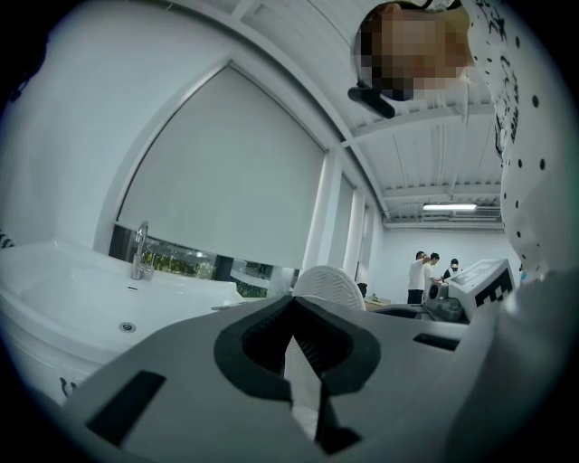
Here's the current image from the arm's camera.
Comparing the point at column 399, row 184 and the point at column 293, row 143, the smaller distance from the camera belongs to the point at column 293, row 143.
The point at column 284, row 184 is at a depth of 1.2 m.
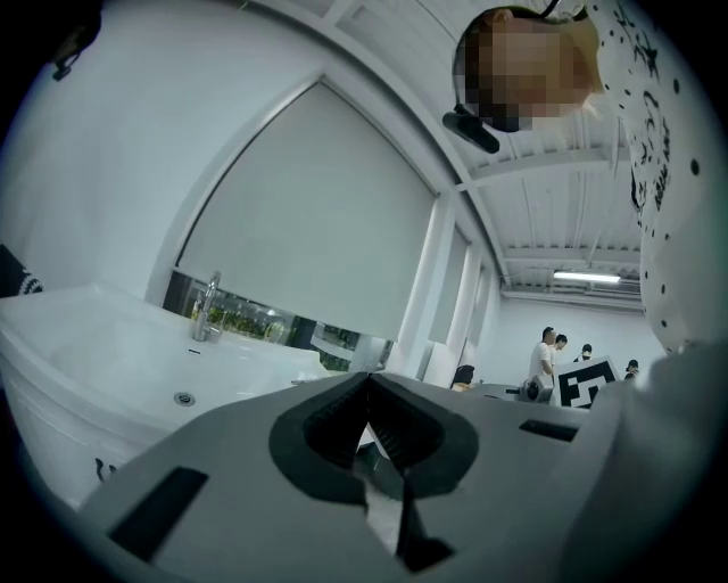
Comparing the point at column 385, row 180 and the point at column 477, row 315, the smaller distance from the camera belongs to the point at column 385, row 180.
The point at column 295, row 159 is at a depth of 0.8 m.
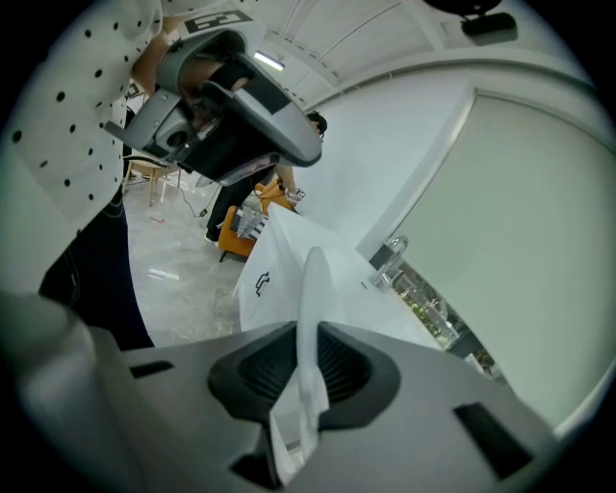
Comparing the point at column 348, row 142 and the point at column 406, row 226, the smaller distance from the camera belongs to the point at column 406, row 226.
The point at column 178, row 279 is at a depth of 0.8 m.
